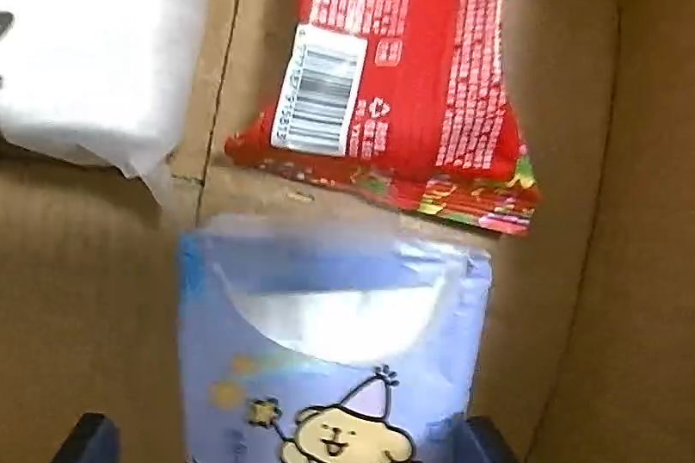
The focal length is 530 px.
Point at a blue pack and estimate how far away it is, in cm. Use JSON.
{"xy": [329, 352], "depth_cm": 9.6}
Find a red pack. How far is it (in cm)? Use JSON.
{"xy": [390, 108], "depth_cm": 11.6}
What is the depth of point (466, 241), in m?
0.138
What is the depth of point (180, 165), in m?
0.140
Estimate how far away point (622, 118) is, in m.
0.129
